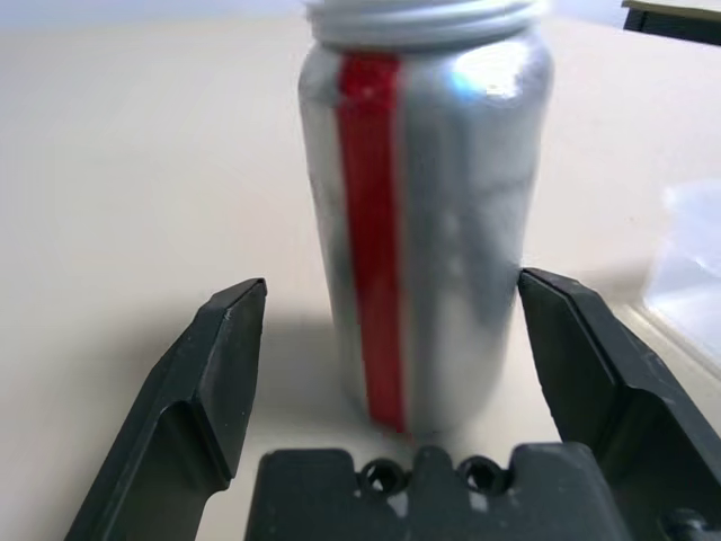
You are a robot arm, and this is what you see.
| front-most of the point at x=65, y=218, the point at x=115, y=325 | the point at x=115, y=325 |
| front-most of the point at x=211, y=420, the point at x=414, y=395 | the point at x=211, y=420 |
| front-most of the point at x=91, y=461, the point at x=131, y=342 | the point at x=91, y=461 |
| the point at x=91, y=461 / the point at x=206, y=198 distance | 0.149 m |
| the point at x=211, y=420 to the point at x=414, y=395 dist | 0.061 m |
